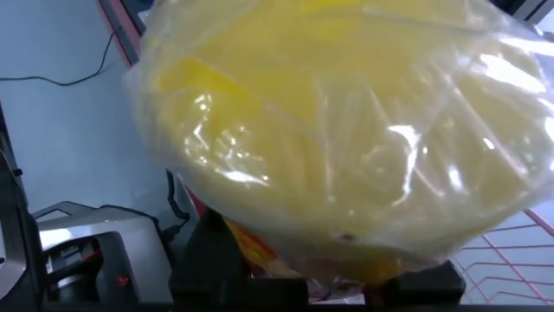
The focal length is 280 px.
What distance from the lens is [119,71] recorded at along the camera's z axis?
1.35 metres

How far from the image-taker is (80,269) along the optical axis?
2.410ft

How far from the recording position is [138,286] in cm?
75.9

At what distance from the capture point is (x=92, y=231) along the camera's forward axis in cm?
79.1

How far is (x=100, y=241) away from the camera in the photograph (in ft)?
2.65
